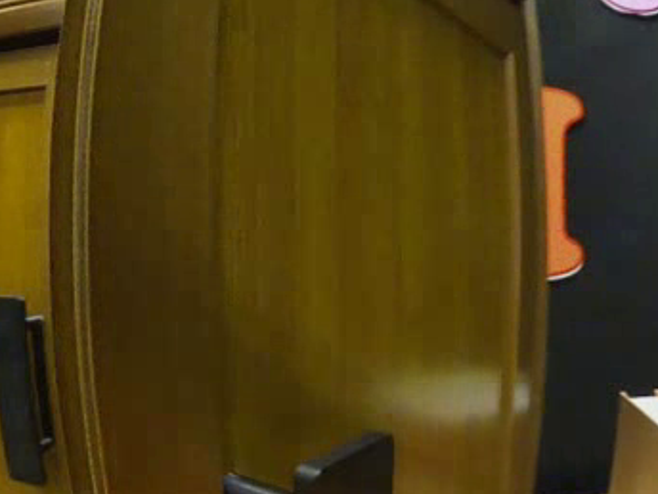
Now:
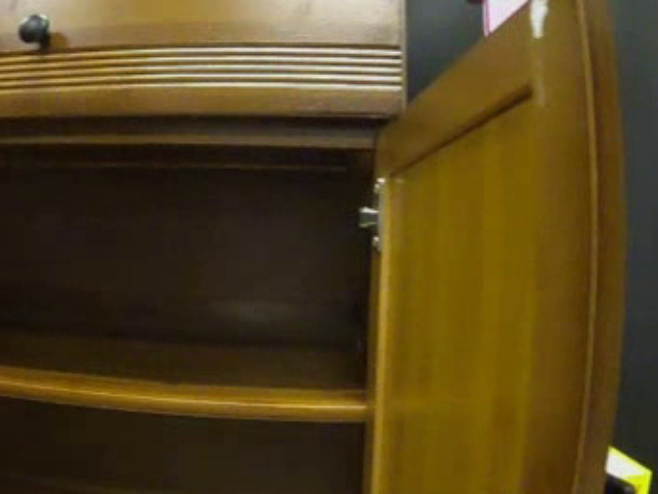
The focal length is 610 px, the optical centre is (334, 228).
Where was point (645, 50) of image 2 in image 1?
out of view
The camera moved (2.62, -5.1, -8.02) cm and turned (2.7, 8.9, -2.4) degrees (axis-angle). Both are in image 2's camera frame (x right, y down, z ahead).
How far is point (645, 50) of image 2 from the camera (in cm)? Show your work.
Same point in image 1: out of view, so can't triangulate
Depth by eye ~ 101.8 cm
